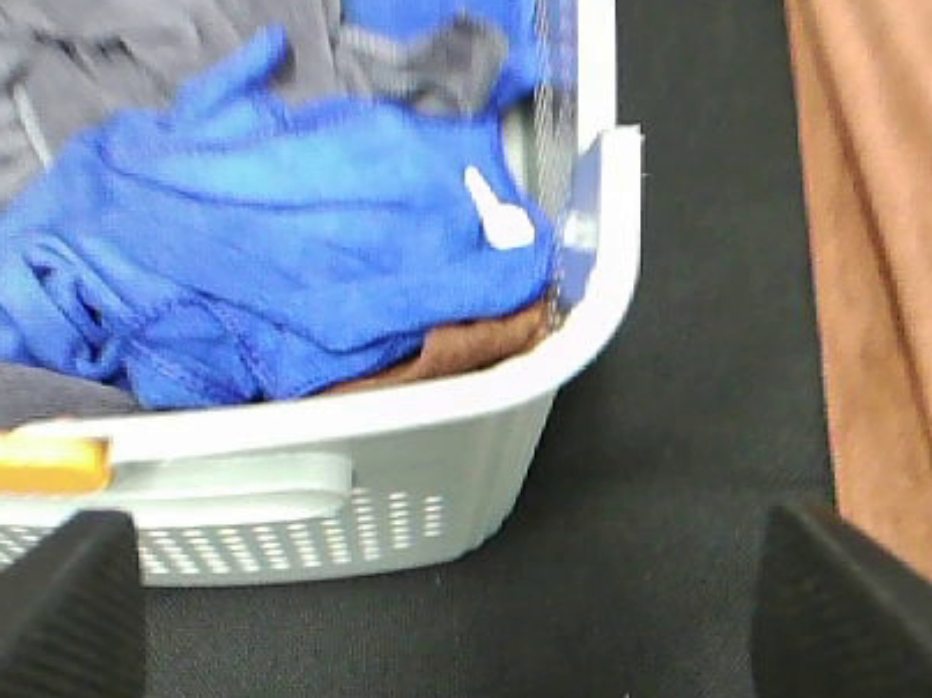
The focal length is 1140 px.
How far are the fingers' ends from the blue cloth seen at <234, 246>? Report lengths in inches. 11.0 inches
